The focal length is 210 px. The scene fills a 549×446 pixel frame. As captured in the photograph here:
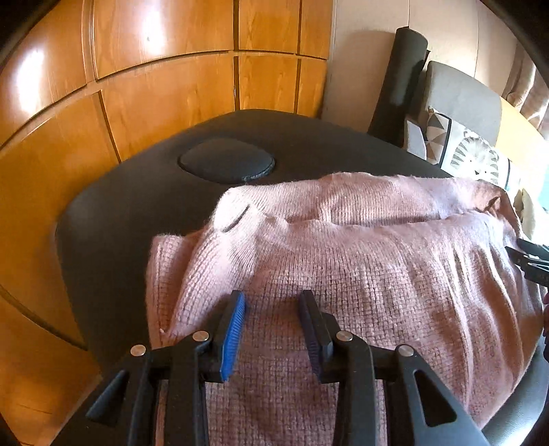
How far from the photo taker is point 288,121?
14.52 inches

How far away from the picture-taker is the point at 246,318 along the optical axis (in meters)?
0.105

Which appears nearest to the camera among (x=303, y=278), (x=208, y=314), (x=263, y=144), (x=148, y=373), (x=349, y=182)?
(x=148, y=373)

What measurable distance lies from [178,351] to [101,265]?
0.467 ft

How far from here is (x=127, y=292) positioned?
0.130 meters

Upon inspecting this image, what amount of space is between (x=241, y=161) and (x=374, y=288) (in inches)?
8.47

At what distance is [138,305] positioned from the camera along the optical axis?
125 mm

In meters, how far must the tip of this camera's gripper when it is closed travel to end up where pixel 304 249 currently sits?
0.036

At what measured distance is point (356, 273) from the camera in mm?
118

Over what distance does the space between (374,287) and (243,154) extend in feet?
0.757

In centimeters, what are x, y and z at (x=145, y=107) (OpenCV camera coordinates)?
(-24.4, -25.8, 30.0)

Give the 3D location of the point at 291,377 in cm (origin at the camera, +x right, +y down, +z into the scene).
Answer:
(1.0, 6.8, 8.7)

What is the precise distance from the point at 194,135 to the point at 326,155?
22.7cm

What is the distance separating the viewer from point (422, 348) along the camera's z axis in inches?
3.44

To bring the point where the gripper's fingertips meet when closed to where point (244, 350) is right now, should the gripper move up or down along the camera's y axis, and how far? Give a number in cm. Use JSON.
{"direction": "down", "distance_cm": 1.9}

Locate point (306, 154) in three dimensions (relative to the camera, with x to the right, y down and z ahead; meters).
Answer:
(0.050, -0.118, 0.274)

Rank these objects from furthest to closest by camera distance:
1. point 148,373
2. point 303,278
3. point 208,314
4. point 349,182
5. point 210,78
point 210,78 > point 349,182 > point 303,278 > point 208,314 > point 148,373

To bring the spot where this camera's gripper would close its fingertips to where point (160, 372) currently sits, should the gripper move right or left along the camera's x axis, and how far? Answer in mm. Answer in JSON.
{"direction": "left", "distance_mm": 41}

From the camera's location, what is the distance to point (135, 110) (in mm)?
285

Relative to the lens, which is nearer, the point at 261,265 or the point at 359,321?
the point at 359,321

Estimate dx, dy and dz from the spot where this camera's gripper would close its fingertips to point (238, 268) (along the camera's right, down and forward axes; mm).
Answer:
(-18, -17, -8)

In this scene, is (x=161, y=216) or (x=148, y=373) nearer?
(x=148, y=373)

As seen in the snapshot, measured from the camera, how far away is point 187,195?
205mm

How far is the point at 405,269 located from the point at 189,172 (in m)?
0.248

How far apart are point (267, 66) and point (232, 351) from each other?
756 mm

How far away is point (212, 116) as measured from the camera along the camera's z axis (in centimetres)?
47.1

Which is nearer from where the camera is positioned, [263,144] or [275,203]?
[275,203]
